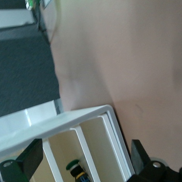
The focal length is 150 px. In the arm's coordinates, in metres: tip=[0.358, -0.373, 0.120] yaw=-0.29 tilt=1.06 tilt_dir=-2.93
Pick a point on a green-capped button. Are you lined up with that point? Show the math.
Green-capped button: at (71, 165)
Going straight down, the gripper lands at: (161, 108)
Error right in the picture ≈ -0.139 m
Error up in the picture ≈ -0.223 m
Picture right, in the arm's axes = (cos(yaw), sin(yaw)) = (cos(-0.29), sin(-0.29)) = (0.958, -0.286)
Picture up, in the arm's axes = (-sin(yaw), cos(yaw)) = (0.286, 0.958)
Move = error right * picture right + error up * picture up = -0.139 * (0.958, -0.286) + (-0.223) * (0.286, 0.958) = (-0.197, -0.174) m
Goal = tip + move = (0.358, -0.373) + (-0.197, -0.174) = (0.161, -0.547) m
Length of the move = sqrt((-0.197)^2 + (-0.174)^2) = 0.263 m
Lined up (within 0.02 m)? 0.263 >= 0.02, so no
